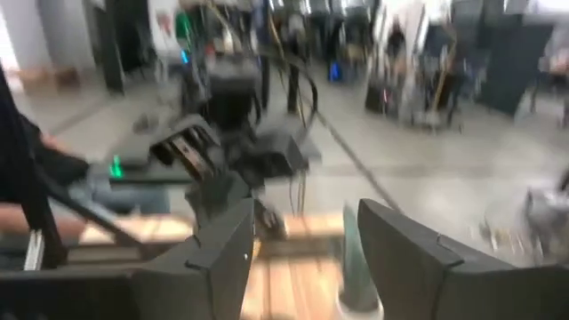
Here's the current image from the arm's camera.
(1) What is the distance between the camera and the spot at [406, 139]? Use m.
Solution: The spot at [406, 139] sits about 4.243 m away.
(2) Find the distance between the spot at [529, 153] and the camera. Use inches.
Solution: About 157.7 in.
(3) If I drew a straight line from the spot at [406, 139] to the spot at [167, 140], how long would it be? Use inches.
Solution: About 174.8 in.
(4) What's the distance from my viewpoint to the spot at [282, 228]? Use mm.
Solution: The spot at [282, 228] sits about 342 mm away.
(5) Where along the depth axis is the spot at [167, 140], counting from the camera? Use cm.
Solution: The spot at [167, 140] sits about 26.6 cm away.
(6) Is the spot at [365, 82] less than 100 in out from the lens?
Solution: No.
